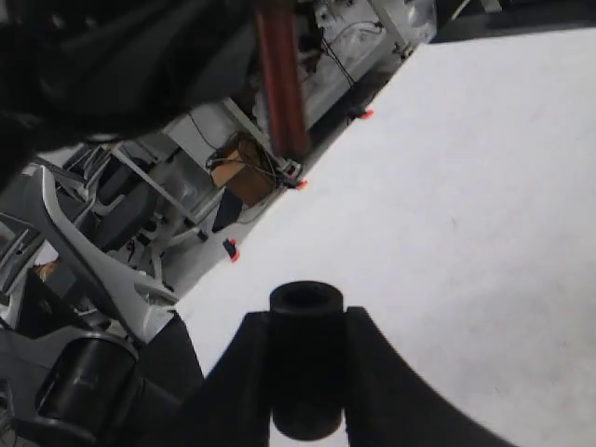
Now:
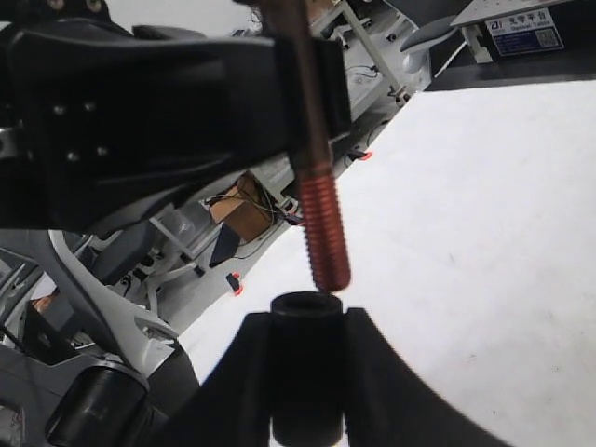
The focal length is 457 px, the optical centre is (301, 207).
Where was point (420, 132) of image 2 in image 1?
[423, 89]
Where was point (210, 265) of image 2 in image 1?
[213, 230]
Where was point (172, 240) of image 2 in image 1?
[175, 205]
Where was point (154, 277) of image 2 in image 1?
[157, 242]
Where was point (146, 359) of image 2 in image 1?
[147, 326]
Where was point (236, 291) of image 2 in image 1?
[232, 257]
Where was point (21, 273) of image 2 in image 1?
[25, 239]
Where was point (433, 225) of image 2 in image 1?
[435, 189]
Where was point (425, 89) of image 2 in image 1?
[430, 41]
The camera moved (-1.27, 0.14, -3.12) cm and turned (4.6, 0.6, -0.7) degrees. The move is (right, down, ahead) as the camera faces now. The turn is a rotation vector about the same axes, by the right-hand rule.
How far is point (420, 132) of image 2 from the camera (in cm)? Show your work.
Same point in image 1: (423, 89)
Lens distortion: small
Corrected for the turn = (423, 89) rotated by (-4.6, -0.6, 0.7) degrees = (417, 129)
Shift in x = 417 - 420 = -3 px, too small to triangulate
Estimated depth ≈ 75.2 cm
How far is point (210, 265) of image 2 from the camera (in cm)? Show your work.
Same point in image 1: (213, 230)
Lens distortion: small
Corrected for the turn = (213, 230) rotated by (-4.6, -0.6, 0.7) degrees = (207, 266)
Shift in x = 207 - 210 = -3 px, too small to triangulate
Estimated depth ≈ 274.2 cm
